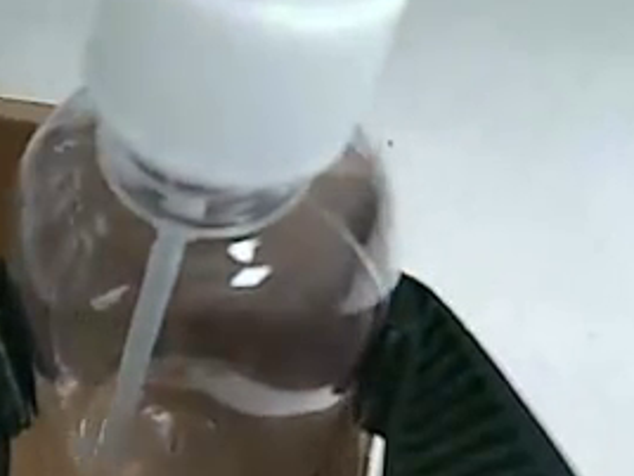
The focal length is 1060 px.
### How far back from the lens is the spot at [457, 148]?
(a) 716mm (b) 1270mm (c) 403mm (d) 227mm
d

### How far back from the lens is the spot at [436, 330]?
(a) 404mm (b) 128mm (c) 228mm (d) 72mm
b

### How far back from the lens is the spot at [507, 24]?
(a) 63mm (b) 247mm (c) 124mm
b

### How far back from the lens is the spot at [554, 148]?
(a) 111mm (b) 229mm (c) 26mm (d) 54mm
b

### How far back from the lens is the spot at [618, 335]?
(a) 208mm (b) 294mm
a

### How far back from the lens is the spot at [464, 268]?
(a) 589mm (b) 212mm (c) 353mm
b

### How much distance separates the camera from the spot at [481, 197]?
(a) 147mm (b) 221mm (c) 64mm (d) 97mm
b

